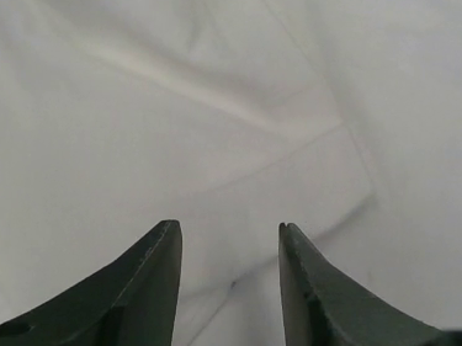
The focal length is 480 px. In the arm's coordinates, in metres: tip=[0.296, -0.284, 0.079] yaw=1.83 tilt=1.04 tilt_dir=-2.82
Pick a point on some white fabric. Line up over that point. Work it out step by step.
White fabric: at (375, 51)
Where the gripper would land: (251, 237)
Error right in the image ≈ 0.058 m
Error up in the image ≈ 0.087 m
Image right, in the arm's axes = (cos(yaw), sin(yaw)) = (cos(1.83), sin(1.83)) = (-0.256, 0.967)
Image up, in the arm's axes = (-sin(yaw), cos(yaw)) = (-0.967, -0.256)
Move = error right × image right + error up × image up = 0.058 × (-0.256, 0.967) + 0.087 × (-0.967, -0.256) = (-0.099, 0.034) m
New position = tip + move = (0.296, -0.284) + (-0.099, 0.034) = (0.197, -0.250) m
Length of the move = √((-0.099)² + 0.034²) = 0.105 m
Lined up already (within 0.02 m)? 0.105 ≥ 0.02, so no
